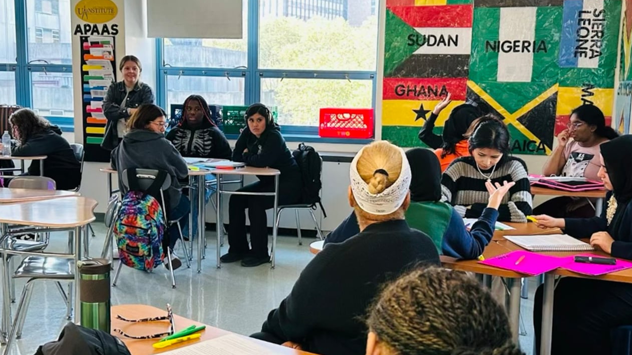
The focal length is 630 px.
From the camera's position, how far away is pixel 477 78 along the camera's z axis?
5.48m

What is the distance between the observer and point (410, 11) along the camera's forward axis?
5584 mm

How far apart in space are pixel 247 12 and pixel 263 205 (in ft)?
7.17

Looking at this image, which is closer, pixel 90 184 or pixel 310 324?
pixel 310 324

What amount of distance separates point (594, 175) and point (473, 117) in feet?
3.25

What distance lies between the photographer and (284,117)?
21.2 feet

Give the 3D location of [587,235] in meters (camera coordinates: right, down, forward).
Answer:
(1.28, 0.28, 2.94)

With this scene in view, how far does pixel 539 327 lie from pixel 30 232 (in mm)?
2793

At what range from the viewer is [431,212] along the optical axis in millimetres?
2251

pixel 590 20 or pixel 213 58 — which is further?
pixel 213 58

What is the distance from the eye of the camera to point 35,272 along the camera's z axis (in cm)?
315

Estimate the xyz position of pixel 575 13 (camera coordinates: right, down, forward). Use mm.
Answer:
(2157, -1366, 5179)

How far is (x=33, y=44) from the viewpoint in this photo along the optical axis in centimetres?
704

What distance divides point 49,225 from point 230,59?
3833 millimetres

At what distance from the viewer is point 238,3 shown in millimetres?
6185

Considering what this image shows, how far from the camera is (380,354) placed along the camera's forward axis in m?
0.83

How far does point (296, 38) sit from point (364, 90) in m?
0.86

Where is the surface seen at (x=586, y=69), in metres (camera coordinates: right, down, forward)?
(2.27, -0.91, 5.21)

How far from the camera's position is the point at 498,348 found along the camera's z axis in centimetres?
78

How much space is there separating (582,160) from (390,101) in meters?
1.82

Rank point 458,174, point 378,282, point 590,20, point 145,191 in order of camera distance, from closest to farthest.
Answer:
point 378,282
point 458,174
point 145,191
point 590,20

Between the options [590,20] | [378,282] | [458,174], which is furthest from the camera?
[590,20]

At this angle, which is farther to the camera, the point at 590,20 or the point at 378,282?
the point at 590,20
